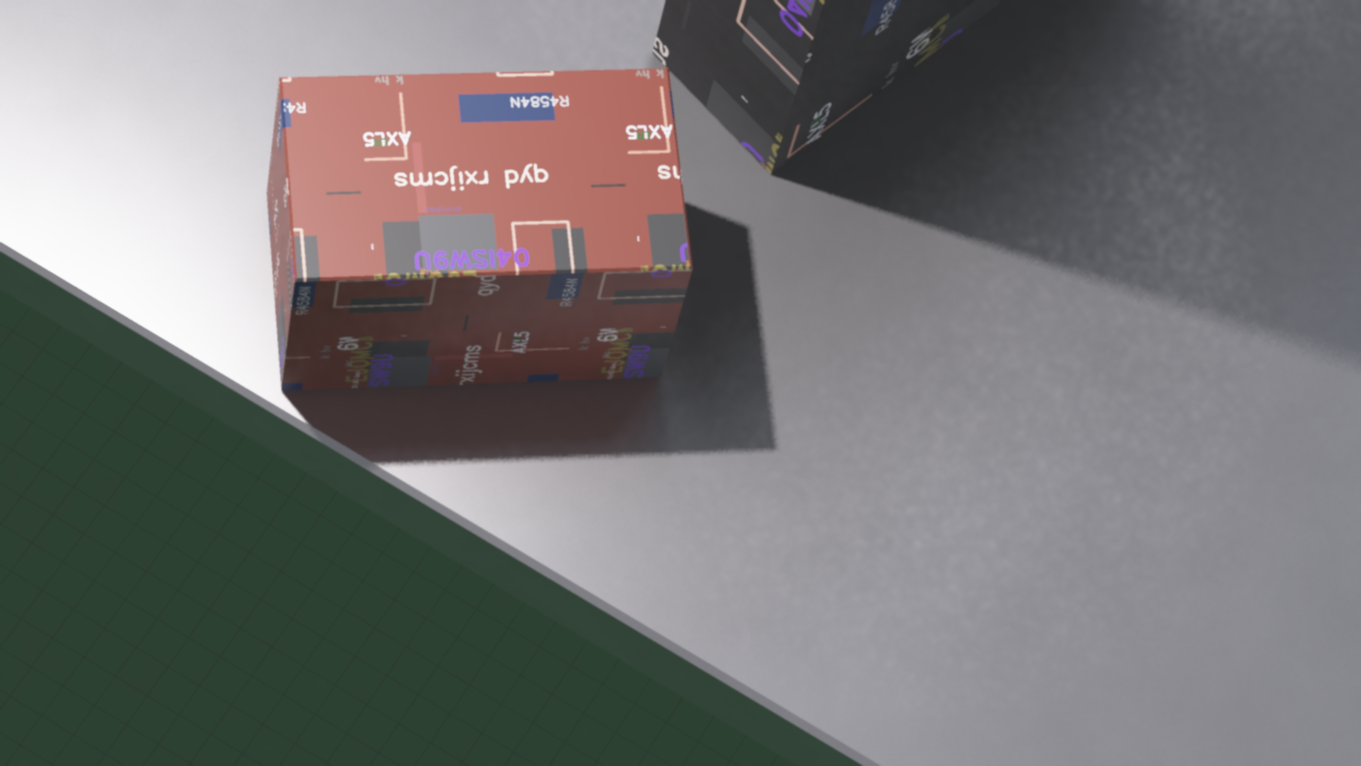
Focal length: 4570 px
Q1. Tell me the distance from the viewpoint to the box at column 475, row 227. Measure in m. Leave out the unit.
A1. 1.31

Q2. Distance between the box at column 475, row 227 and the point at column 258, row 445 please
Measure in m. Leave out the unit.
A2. 1.05

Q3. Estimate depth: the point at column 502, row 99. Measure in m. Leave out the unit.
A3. 1.33

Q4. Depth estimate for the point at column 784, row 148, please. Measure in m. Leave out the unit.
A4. 1.41

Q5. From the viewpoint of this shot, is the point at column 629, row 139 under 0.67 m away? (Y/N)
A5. N

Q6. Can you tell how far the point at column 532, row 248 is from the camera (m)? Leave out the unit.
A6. 1.31

